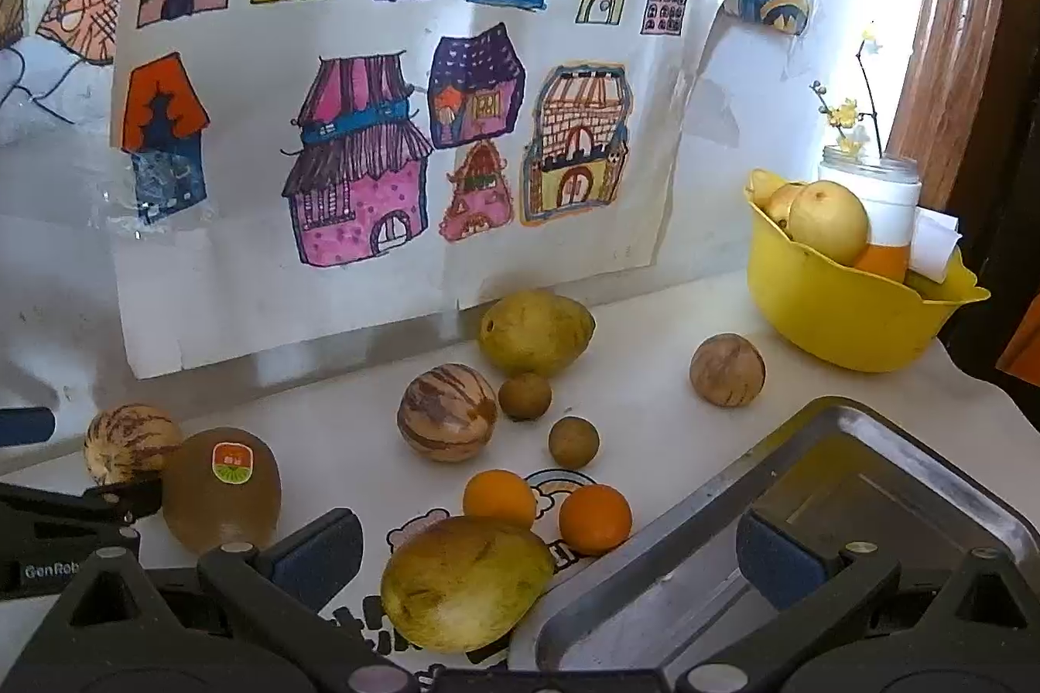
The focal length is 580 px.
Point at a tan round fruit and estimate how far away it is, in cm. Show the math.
Position in the image: (446, 415)
Opposite edges: (426, 456), (470, 368)
Size in the image = sqrt((470 - 426)^2 + (456 - 368)^2) = 98 px
Actual size ≈ 4.9 cm
Depth = focal length * actual size / size in the image = 580 * 4.9 / 98 = 29.0 cm
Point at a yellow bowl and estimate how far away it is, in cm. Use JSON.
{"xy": [862, 321], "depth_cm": 35.9}
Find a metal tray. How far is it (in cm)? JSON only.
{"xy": [841, 475], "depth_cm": 32.5}
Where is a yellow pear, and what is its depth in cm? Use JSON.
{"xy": [828, 220], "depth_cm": 32.9}
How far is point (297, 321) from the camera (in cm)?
28.8
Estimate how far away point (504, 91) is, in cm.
29.3
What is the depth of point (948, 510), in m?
0.303
